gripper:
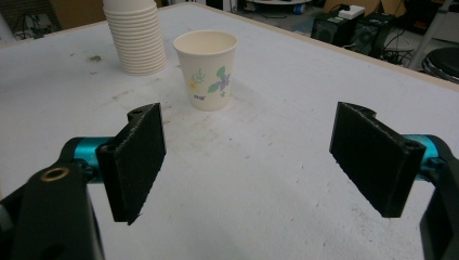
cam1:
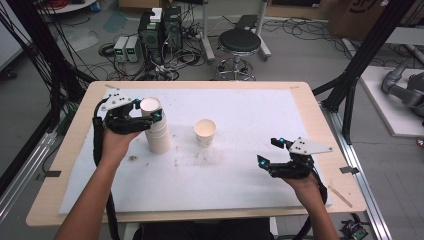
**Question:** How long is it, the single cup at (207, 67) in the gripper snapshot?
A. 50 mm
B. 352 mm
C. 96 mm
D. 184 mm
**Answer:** C. 96 mm

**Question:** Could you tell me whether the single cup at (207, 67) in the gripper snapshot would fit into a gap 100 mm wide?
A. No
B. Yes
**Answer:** B. Yes

